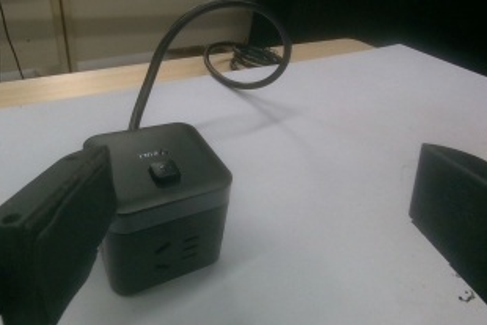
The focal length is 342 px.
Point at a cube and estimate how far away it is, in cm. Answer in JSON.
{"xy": [163, 201], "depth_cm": 14.3}
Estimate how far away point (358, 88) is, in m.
0.415
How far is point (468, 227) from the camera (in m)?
0.075
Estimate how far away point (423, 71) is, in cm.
50.0
